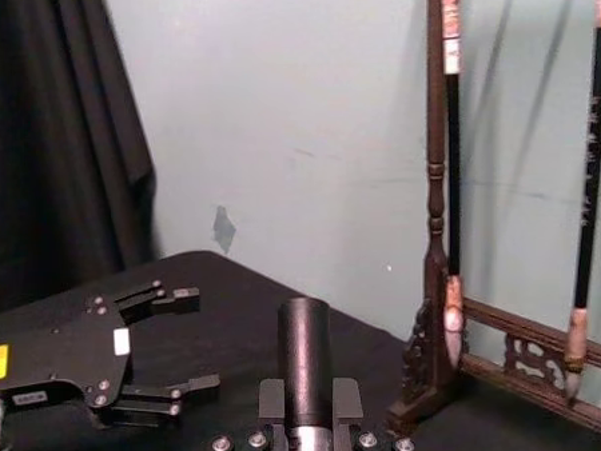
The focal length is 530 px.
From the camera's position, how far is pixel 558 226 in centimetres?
37.6

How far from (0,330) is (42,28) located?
0.47 m

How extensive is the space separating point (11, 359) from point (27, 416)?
0.731 feet

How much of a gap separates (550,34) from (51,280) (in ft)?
2.78

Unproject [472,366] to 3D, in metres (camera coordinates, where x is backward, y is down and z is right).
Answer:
(-0.390, 0.104, 0.126)

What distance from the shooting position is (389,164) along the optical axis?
0.49 meters

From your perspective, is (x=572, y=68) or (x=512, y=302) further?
(x=512, y=302)

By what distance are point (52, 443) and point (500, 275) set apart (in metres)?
0.40

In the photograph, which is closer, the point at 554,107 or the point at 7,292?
the point at 554,107

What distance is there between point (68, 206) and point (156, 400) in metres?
0.67

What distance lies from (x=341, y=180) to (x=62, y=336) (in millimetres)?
323

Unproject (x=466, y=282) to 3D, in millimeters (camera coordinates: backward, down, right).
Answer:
(-455, 49, 142)

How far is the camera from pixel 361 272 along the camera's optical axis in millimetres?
568

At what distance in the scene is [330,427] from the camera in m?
0.15

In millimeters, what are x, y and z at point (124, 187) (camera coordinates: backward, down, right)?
(-907, -66, -306)

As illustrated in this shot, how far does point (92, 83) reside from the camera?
0.85 metres

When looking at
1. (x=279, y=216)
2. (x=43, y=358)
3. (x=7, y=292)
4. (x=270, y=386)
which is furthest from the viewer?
(x=7, y=292)

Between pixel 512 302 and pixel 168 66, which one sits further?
pixel 168 66

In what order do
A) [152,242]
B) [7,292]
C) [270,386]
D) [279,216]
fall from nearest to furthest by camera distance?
[270,386] → [279,216] → [7,292] → [152,242]

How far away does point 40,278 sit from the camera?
0.89 m

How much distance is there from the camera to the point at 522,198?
0.39 meters

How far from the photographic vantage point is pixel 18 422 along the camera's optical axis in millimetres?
477

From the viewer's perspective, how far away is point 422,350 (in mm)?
404
